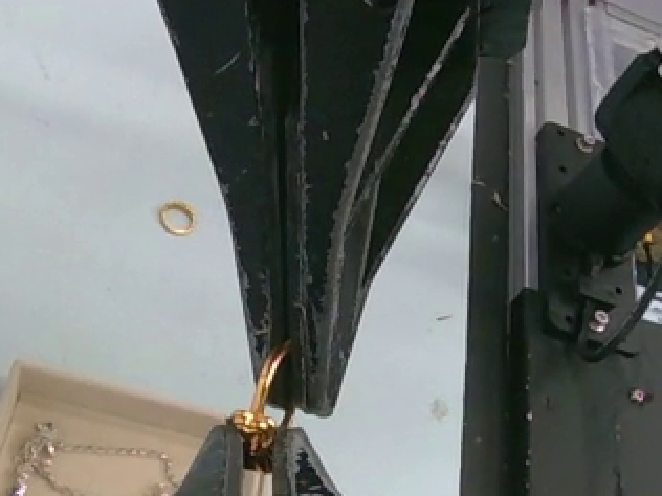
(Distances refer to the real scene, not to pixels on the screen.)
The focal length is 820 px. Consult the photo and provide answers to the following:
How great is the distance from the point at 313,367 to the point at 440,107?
6.0 centimetres

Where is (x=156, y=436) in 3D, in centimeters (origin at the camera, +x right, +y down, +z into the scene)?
(-8.8, 9.4, 39.8)

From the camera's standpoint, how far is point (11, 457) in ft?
1.204

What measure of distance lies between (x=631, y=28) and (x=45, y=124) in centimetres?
56.2

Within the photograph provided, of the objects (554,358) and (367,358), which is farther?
(554,358)

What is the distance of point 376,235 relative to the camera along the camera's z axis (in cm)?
16.7

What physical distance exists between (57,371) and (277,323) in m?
0.261

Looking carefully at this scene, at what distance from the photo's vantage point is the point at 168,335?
44.1 cm

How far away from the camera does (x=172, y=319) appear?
0.449m

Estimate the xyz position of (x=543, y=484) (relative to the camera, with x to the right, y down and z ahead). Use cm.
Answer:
(12.1, 13.6, 46.7)

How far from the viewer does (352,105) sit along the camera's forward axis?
0.419ft

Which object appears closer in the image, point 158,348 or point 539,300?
point 158,348

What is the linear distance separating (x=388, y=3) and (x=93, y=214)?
1.248 ft

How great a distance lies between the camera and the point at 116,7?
1.914 ft

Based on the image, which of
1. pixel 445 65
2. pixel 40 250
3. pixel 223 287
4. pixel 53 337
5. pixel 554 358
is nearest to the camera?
pixel 445 65

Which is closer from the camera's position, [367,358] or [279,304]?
[279,304]

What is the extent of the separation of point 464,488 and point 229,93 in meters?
0.372

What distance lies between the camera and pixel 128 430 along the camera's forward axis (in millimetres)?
395

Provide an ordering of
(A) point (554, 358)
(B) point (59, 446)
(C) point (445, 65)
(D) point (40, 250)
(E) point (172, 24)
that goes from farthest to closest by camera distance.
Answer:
1. (A) point (554, 358)
2. (D) point (40, 250)
3. (B) point (59, 446)
4. (C) point (445, 65)
5. (E) point (172, 24)

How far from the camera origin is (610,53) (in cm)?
77.1

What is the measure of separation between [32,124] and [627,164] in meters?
0.363

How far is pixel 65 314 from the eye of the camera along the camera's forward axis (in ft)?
1.399

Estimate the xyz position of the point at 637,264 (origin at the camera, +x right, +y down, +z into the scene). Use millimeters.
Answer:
(219, 14, 607)
